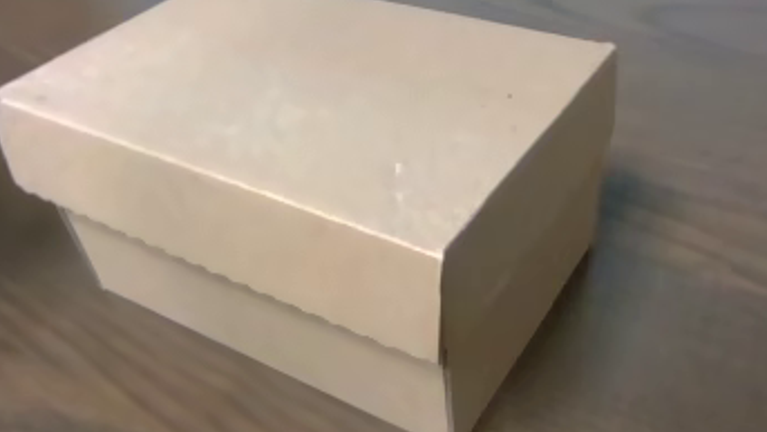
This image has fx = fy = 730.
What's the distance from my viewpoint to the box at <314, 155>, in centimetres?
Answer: 22.5 cm.
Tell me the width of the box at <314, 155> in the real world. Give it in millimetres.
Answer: 154 mm.
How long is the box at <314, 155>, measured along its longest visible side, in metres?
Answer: 0.216 m.
